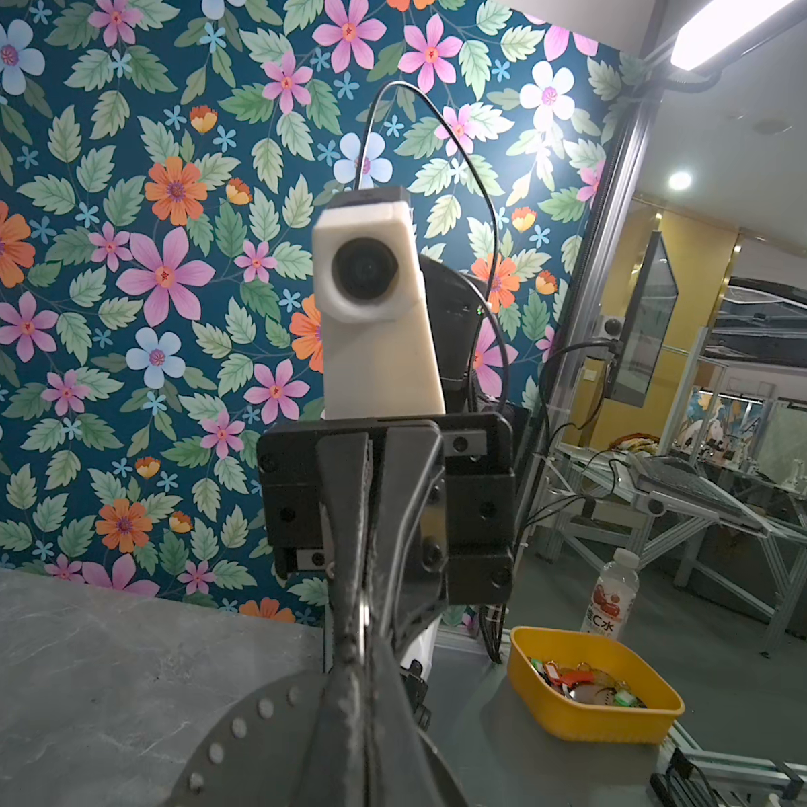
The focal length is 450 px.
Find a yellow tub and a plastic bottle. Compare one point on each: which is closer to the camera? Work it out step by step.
Yellow tub: pixel (575, 721), depth ≈ 62.1 cm
Plastic bottle: pixel (616, 584), depth ≈ 83.9 cm
Compare the depths: 62.1 < 83.9
Closer to the camera: yellow tub
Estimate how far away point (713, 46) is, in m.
0.552
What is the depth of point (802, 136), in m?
2.573
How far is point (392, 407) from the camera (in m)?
0.199
